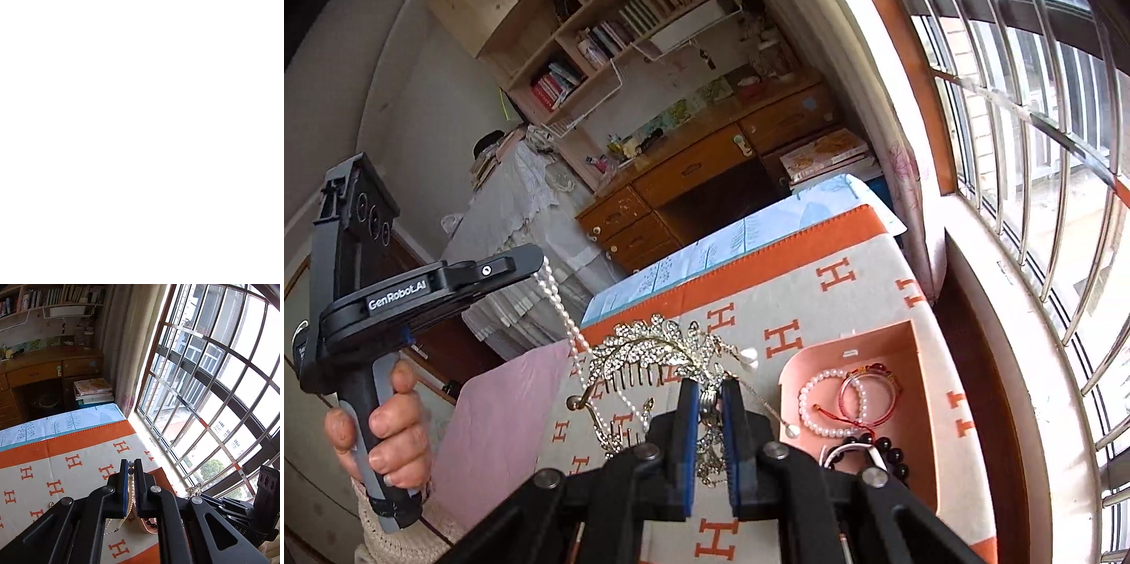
What's nearer the camera in this picture, pixel (233, 448) or pixel (140, 431)?
Options: pixel (233, 448) | pixel (140, 431)
pixel (233, 448)
Between pixel (188, 516) and pixel (209, 395), what's the distance?
Options: 2106 mm | 659 mm | 1178 mm
659 mm
What's the depth to pixel (167, 385)?
Options: 819 mm | 576 mm
819 mm
I want to know how far pixel (49, 329) is from pixel (140, 431).
Options: 2949 mm | 1408 mm | 12934 mm | 6176 mm
1408 mm
Which lies at a shorter distance from the camera: pixel (49, 329) or pixel (188, 516)?
Options: pixel (188, 516) | pixel (49, 329)
pixel (188, 516)
what depth is pixel (209, 395) at
Options: 356 mm | 1006 mm | 211 mm | 598 mm
598 mm
Measure how far pixel (193, 398) and pixel (167, 385) are from each other.
Options: 208 mm | 60 mm | 112 mm | 386 mm
208 mm
